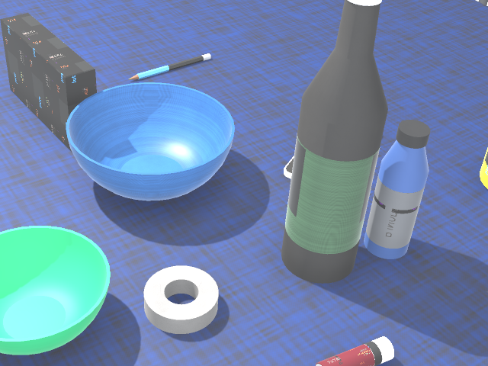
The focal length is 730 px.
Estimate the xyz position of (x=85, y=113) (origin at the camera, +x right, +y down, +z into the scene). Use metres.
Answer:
(-0.181, -0.079, 0.840)

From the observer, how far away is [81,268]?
68.7 centimetres

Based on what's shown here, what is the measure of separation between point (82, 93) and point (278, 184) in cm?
24.8

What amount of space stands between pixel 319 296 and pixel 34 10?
72.5cm

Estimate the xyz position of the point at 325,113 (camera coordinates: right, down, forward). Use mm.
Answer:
(69, -58, 620)

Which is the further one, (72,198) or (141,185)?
(72,198)

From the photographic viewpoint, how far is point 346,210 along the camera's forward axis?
26.55 inches

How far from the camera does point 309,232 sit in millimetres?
695

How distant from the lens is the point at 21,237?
0.688 m

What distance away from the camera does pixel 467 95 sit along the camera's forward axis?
104.8 centimetres

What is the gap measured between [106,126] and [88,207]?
117 mm

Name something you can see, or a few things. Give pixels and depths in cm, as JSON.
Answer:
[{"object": "pencil", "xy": [171, 66], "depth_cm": 104.4}, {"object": "battery", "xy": [363, 354], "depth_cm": 63.6}]

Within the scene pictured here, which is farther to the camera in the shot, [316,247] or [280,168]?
[280,168]

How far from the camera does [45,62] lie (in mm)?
845

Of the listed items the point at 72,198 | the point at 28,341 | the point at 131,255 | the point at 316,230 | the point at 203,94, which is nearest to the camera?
the point at 28,341

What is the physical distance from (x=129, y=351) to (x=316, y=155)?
0.782 feet

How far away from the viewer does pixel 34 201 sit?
800 millimetres

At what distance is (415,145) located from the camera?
2.253 ft
